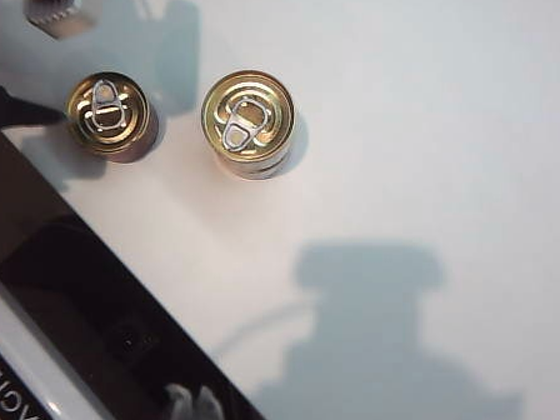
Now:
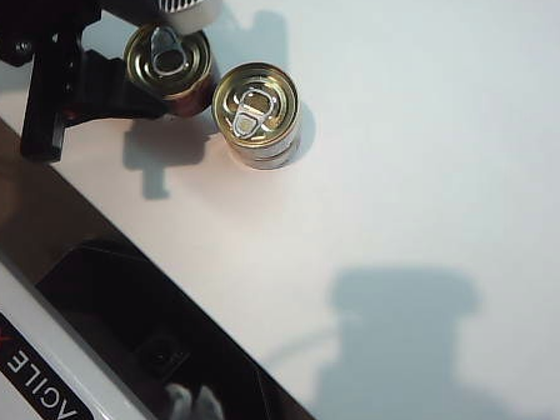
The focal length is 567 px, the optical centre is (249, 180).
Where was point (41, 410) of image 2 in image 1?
[2, 414]
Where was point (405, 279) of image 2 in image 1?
[389, 303]
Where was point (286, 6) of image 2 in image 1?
[288, 5]
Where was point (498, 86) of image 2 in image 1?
[500, 110]
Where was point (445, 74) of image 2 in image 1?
[448, 92]
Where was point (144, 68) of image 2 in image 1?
moved
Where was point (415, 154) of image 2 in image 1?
[410, 174]
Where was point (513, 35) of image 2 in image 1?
[521, 57]
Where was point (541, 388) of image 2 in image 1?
out of view
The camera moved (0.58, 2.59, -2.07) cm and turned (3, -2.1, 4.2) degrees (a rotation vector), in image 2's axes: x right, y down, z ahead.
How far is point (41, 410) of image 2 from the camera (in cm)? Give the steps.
Match in image 1: (2, 414)
Lens distortion: small
Without the rotation = (2, 414) rotated by (-3, 2.1, -4.2) degrees = (40, 463)
Disparity in y = 463 - 410 = 53 px
Pixels from centre = 463 - 180 = 283 px
Depth = (focal length × move down - pixels from centre × move ahead) / disparity = (567 × 2.59 - 283 × (-2.07)) / 53 = (1468.53 - (-585.81)) / 53 = 2054.34 / 53 = 38.8 cm
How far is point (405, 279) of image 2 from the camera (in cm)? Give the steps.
Match in image 1: (389, 303)
Lens distortion: small
Without the rotation = (389, 303) rotated by (-3, 2.1, -4.2) degrees = (423, 324)
Disparity in y = 324 - 279 = 45 px
Pixels from centre = 324 - 180 = 144 px
Depth = (focal length × move down - pixels from centre × move ahead) / disparity = (567 × 2.59 - 144 × (-2.07)) / 45 = (1468.53 - (-298.08)) / 45 = 1766.61 / 45 = 39.3 cm
